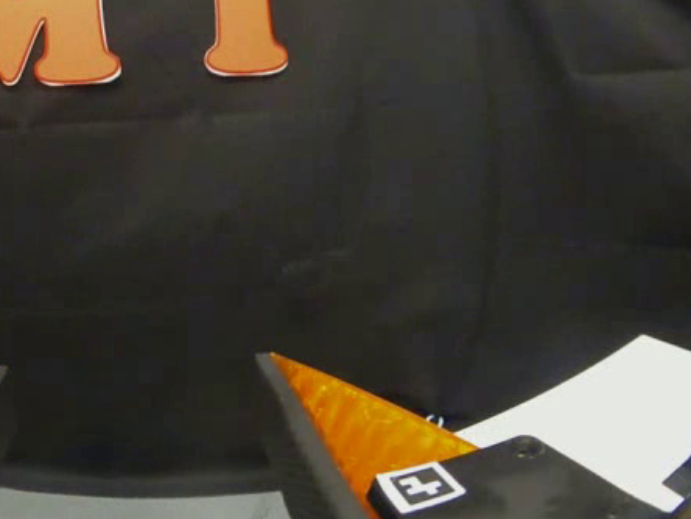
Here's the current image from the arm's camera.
Question: What distance is the black cloth wall located at x=115, y=209 from the camera at? A rough figure will do.
Answer: Around 92 centimeters.

Question: How much distance separates the camera from the spot at pixel x=115, y=231? A rough figure will do.
Answer: It's roughly 93 centimeters from the lens.

Question: Determine the distance from the black cloth wall located at x=115, y=209 to the spot at pixel x=262, y=74. A rough figure will do.
Answer: I'd say 44 centimeters.

Question: Looking at this photo, what's the depth of the spot at pixel x=199, y=312? A rough figure will do.
Answer: About 106 centimeters.

Question: How far is the spot at pixel x=402, y=42 located from the spot at pixel x=86, y=234? A rough figure will do.
Answer: Just about 85 centimeters.

